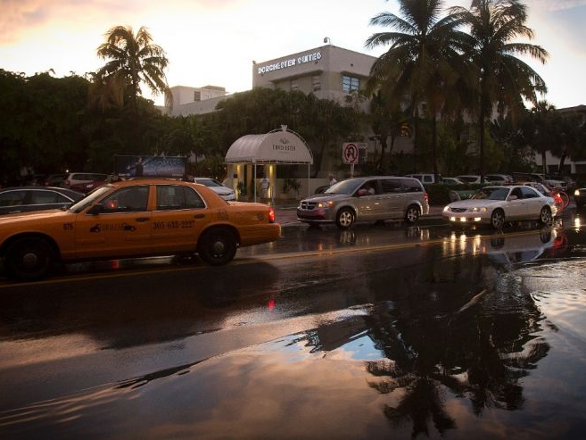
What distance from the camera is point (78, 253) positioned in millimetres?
8731

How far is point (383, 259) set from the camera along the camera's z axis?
11215 millimetres

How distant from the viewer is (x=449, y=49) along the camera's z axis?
2902 cm

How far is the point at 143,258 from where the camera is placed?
10302mm

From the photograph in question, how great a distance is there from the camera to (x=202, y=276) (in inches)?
358

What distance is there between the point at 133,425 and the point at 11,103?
3674cm

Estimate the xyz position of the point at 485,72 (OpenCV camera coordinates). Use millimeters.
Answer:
(10707, -8192, 30466)

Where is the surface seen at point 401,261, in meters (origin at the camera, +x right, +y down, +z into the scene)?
(2.20, 0.83, 11.01)

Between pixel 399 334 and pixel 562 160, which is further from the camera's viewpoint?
pixel 562 160

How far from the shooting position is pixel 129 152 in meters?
34.7

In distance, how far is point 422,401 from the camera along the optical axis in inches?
166

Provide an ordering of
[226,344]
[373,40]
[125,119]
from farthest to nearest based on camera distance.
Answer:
1. [125,119]
2. [373,40]
3. [226,344]

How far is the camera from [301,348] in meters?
5.46

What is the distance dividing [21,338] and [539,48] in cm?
3090

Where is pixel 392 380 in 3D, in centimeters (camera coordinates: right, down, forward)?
(84, 136, 462)

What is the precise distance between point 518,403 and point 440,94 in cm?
2602

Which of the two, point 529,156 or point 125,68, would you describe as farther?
point 529,156

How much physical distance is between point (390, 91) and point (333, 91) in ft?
34.2

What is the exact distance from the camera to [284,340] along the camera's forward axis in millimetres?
5711

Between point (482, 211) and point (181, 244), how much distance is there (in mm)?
11094

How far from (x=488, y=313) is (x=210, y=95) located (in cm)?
6966

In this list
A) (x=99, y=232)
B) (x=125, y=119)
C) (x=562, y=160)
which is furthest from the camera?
(x=562, y=160)

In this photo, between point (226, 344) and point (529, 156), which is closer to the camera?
point (226, 344)
